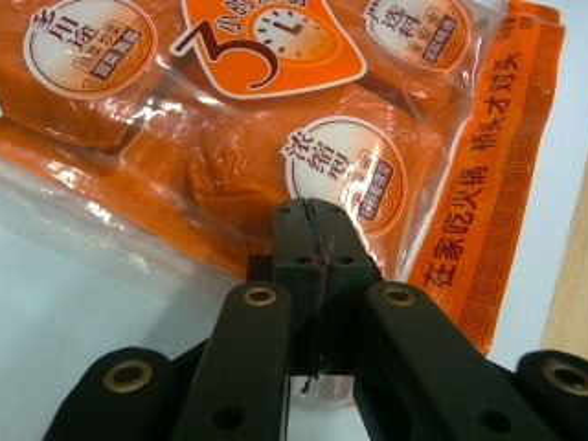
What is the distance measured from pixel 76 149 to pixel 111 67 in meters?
0.026

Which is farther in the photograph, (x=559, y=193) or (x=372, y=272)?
(x=559, y=193)

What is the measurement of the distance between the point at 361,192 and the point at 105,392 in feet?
0.226

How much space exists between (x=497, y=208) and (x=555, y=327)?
51 millimetres

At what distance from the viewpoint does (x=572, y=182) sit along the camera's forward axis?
0.164m

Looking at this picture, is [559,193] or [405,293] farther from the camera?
[559,193]

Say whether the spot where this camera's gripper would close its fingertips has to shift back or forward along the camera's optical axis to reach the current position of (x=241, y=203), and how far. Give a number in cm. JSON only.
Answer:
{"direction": "back", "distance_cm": 2.0}

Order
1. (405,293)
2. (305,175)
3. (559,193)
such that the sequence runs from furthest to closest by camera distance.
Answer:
(559,193) > (305,175) > (405,293)

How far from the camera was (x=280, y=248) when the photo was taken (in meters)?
0.079

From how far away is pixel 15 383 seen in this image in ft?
0.309

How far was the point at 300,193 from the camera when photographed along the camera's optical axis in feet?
0.314

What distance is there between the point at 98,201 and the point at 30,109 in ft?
0.100

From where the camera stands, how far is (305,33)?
0.107 m

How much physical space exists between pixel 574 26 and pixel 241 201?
0.205 m

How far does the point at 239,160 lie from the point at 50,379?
0.073 meters

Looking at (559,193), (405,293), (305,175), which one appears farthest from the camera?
(559,193)

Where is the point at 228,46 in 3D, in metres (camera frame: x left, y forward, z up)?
(0.017, 0.099, 0.044)

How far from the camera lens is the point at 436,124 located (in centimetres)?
11.9

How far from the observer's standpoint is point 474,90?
0.136 metres

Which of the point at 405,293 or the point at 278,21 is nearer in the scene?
the point at 405,293

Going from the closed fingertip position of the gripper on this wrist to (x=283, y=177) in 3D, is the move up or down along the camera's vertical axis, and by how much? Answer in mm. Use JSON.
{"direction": "up", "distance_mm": 18}

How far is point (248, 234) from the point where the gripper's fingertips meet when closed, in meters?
0.023

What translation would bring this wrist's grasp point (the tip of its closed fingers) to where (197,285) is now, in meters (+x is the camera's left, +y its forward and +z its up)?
(0.030, 0.000, -0.011)

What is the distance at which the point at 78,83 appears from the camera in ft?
0.331

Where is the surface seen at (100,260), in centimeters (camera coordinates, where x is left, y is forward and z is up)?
(5.5, 11.0, -1.1)

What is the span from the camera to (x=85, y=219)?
4.42 inches

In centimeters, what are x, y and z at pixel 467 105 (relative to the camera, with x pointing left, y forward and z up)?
(-5.4, 12.7, 3.6)
